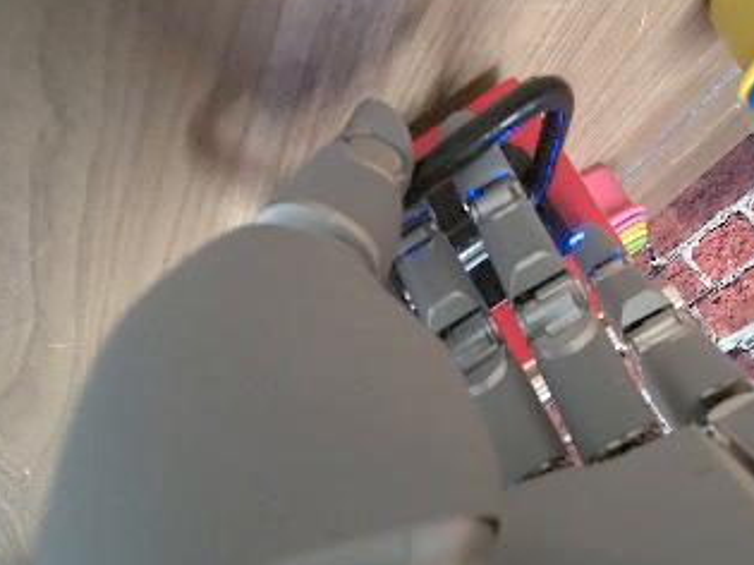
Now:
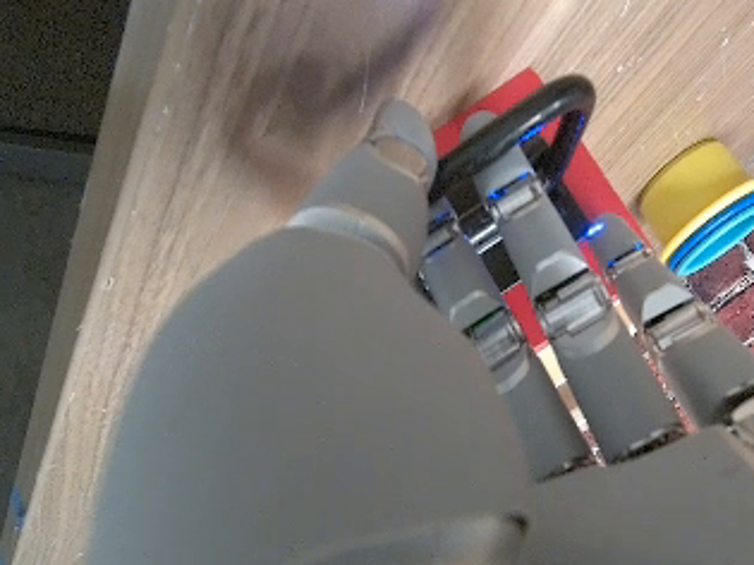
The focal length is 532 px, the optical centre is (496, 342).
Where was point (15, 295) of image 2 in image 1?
hidden
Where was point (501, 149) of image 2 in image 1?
moved
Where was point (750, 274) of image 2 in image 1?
out of view
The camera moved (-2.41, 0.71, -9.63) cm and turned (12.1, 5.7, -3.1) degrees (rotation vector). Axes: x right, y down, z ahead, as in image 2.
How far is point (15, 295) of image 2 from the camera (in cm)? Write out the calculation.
Match in image 1: hidden, so can't triangulate
Estimated depth ~ 85.0 cm
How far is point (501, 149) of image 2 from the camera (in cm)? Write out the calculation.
Match in image 1: it moved, so can't triangulate
Estimated depth ~ 14.0 cm
